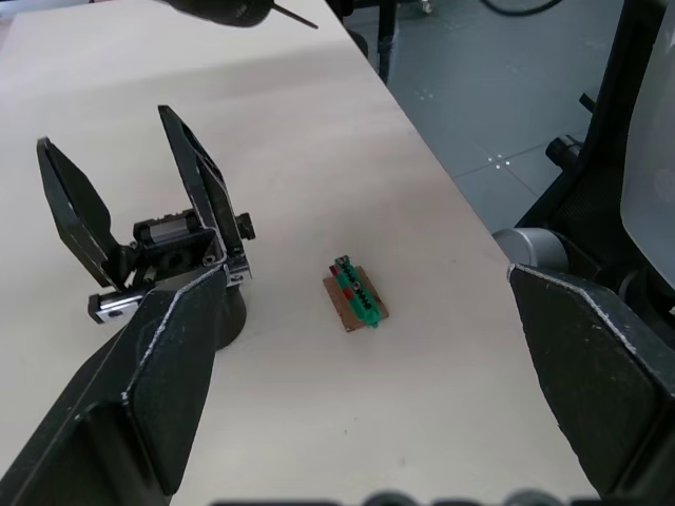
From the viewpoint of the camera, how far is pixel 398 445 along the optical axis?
20.5 cm

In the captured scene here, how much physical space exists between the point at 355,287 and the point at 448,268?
65 millimetres

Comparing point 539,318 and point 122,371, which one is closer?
point 122,371

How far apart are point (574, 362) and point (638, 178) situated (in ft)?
0.789

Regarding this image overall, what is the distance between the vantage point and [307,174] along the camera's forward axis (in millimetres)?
330

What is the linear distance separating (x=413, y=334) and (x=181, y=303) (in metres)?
0.187

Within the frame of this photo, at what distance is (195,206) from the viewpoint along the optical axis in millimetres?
176

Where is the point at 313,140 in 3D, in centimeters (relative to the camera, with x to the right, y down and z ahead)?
(-1.9, -9.3, 35.6)

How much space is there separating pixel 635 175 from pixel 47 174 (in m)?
0.314

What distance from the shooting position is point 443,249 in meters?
0.278

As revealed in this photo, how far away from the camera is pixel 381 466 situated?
0.199m

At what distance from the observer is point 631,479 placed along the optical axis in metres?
0.063

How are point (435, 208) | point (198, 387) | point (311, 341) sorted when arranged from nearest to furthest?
point (198, 387) → point (311, 341) → point (435, 208)

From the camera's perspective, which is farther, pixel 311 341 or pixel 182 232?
pixel 311 341

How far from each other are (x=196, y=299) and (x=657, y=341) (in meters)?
0.080

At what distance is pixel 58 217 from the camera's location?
156 millimetres

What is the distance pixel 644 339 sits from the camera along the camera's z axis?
2.53 inches

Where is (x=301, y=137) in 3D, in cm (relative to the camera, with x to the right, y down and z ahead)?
(-3.0, -9.7, 36.0)

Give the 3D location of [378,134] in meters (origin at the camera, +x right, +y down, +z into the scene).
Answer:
(0.036, -0.100, 0.359)

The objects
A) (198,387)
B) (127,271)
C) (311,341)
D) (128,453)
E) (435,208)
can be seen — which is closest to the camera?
(128,453)

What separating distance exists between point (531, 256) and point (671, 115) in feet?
0.644

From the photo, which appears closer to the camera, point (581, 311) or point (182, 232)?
point (581, 311)

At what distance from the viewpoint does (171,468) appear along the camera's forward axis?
0.221ft
